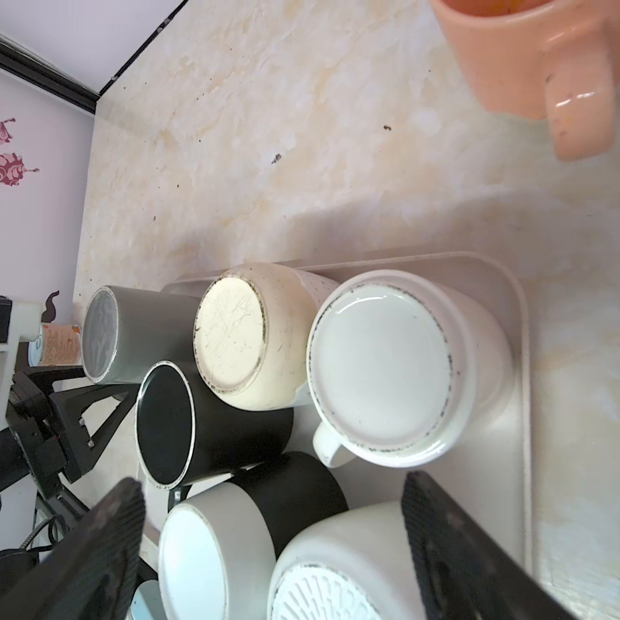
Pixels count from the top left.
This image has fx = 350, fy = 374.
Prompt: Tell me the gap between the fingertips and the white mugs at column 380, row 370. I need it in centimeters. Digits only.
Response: 8.0

